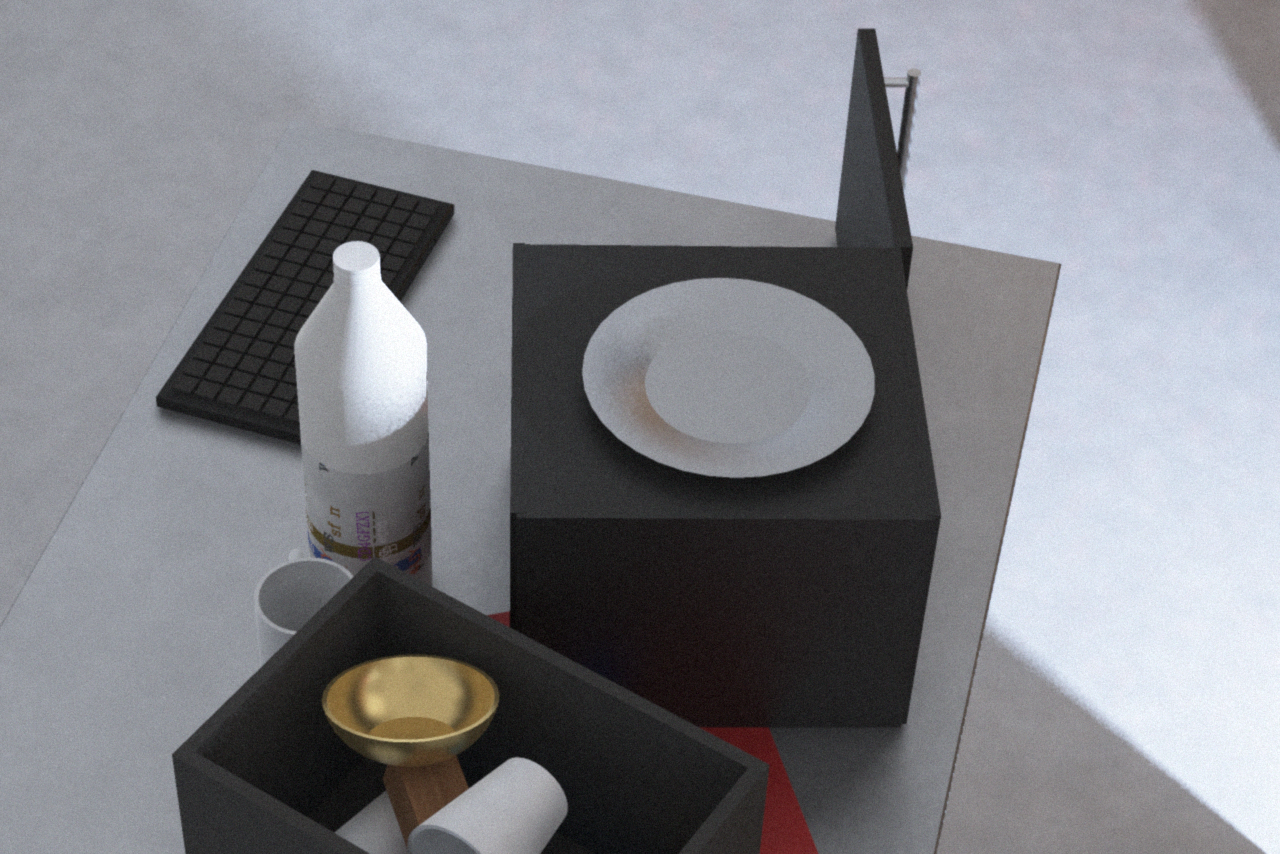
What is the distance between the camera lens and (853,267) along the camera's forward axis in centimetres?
187.9

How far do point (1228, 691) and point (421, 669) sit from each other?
140.8 cm

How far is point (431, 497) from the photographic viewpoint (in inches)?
78.54

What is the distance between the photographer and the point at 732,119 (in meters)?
3.563

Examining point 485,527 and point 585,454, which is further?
point 485,527

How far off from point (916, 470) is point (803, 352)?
12.6 centimetres

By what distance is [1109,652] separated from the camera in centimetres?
289.9

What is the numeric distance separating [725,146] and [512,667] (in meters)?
1.922

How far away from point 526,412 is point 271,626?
0.222 metres

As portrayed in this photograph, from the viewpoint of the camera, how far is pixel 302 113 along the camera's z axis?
139.28 inches

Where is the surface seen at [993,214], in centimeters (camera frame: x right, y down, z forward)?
(45.9, -27.6, 343.8)

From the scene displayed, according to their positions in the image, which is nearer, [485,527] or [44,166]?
[485,527]

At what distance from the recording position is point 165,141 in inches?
137.16

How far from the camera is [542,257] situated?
6.151 ft

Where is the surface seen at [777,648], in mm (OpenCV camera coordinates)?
(93, 150, 1785)

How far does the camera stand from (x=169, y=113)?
3527 millimetres

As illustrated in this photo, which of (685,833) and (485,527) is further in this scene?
(485,527)

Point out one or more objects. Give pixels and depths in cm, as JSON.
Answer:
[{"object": "bowl", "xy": [410, 708], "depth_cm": 169.1}, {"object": "plate", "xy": [728, 377], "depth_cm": 178.6}]
